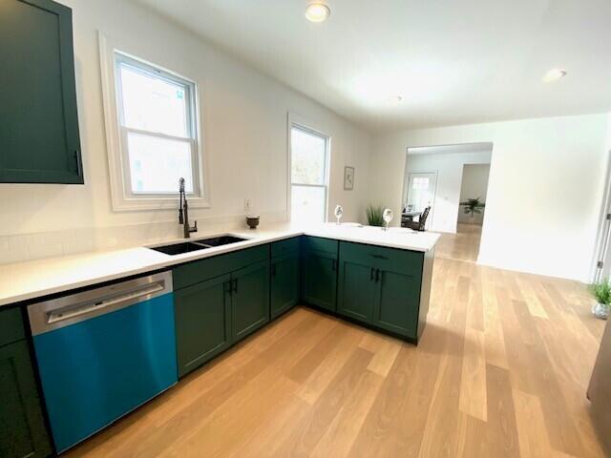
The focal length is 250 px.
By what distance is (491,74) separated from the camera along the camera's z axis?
8.61 feet

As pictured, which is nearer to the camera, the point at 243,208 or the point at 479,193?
the point at 243,208

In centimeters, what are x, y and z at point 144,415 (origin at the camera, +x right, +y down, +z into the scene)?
(-92, 107, 145)

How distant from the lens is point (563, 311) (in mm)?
2844

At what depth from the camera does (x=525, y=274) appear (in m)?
4.13

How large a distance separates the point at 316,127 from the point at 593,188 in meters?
4.18

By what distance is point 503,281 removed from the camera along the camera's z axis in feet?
12.3

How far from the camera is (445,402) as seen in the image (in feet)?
5.24

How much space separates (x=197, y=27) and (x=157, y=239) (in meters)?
1.72

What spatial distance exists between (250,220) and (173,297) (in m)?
1.26

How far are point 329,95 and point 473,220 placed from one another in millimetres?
8762

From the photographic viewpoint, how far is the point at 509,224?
4.32 m

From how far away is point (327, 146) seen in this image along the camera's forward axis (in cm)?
411

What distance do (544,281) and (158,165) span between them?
17.4 ft

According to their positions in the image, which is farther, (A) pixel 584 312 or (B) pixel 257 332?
(A) pixel 584 312

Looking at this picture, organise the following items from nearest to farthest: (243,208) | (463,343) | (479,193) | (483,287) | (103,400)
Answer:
1. (103,400)
2. (463,343)
3. (243,208)
4. (483,287)
5. (479,193)

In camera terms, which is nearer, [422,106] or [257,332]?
[257,332]

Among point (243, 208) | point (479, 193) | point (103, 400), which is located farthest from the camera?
point (479, 193)

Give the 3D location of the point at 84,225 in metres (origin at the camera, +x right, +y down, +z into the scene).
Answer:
(-1.43, -0.02, 1.64)

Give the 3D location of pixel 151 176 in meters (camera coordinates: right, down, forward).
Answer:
(-1.23, -0.42, 2.02)

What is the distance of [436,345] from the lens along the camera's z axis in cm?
217

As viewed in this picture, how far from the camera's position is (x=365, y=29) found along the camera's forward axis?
196 centimetres

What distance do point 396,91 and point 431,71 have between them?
58 cm
